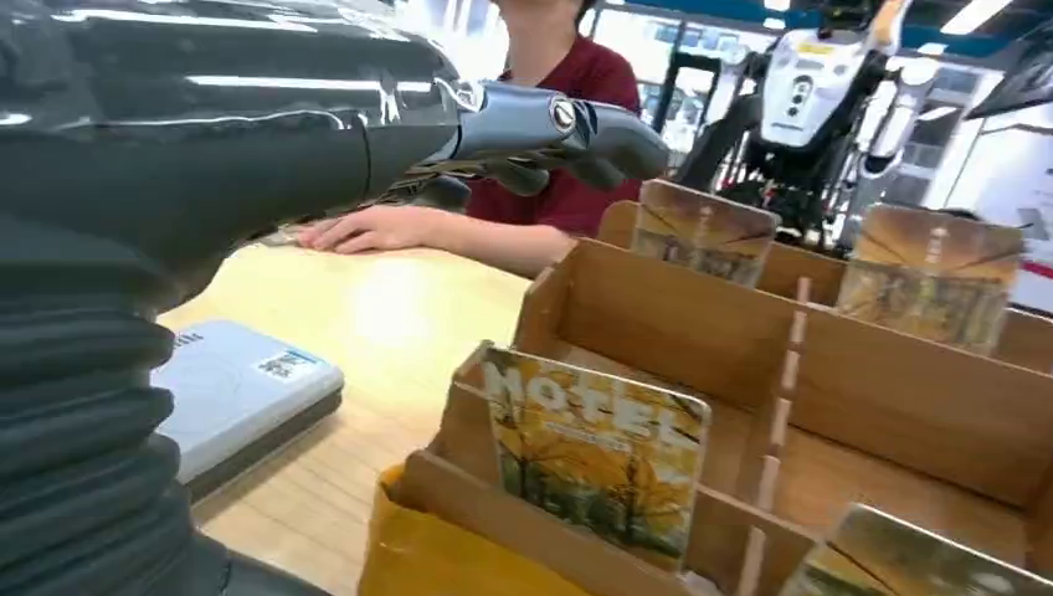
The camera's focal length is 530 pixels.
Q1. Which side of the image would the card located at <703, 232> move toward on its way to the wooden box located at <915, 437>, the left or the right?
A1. Right

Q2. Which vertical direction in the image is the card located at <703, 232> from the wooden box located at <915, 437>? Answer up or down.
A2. Up

